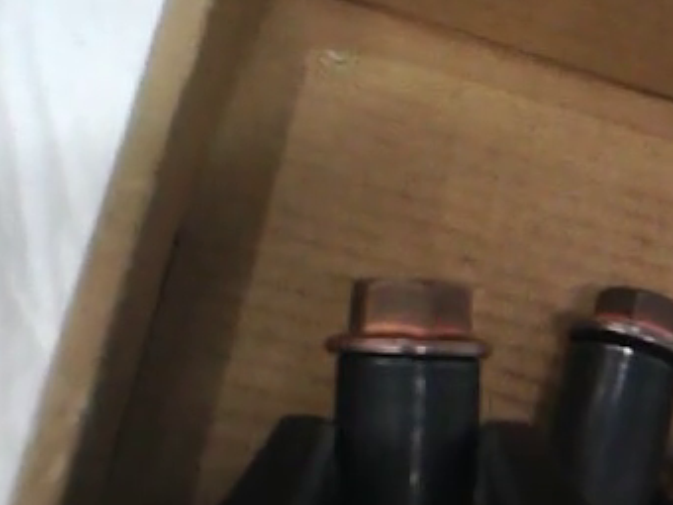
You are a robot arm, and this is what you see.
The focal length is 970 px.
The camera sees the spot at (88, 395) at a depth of 108 mm.
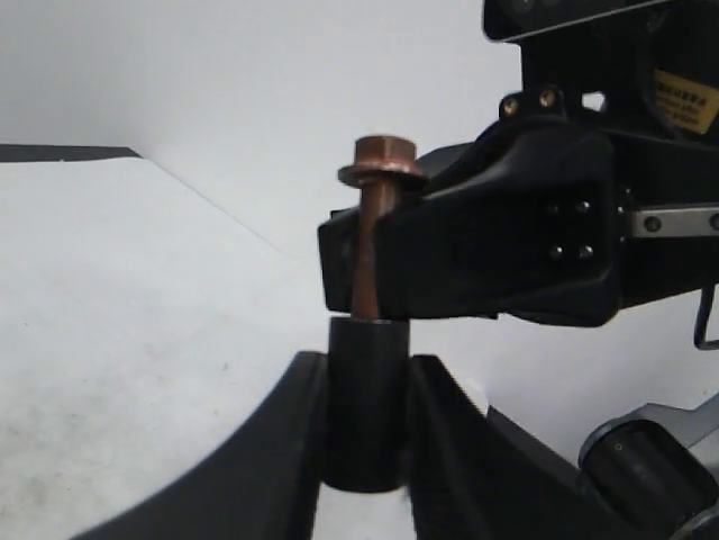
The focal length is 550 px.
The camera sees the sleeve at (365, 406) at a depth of 108 mm.
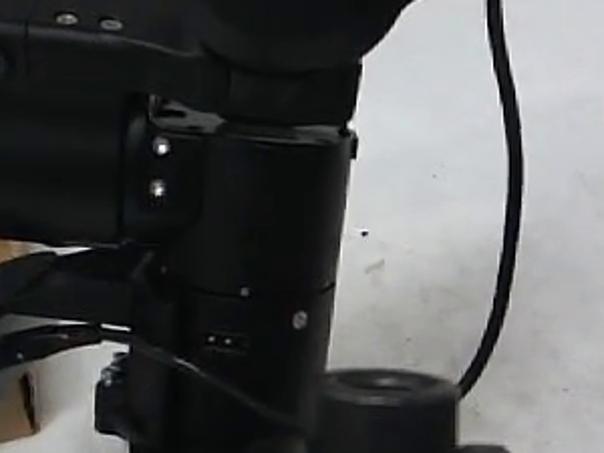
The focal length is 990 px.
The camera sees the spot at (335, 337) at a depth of 501 mm.
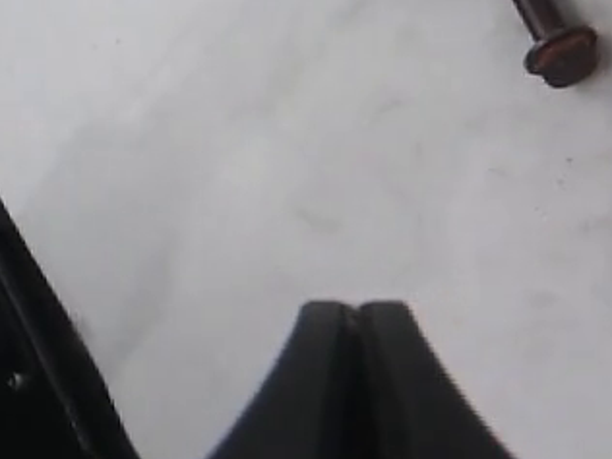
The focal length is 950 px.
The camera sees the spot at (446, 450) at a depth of 84 mm.
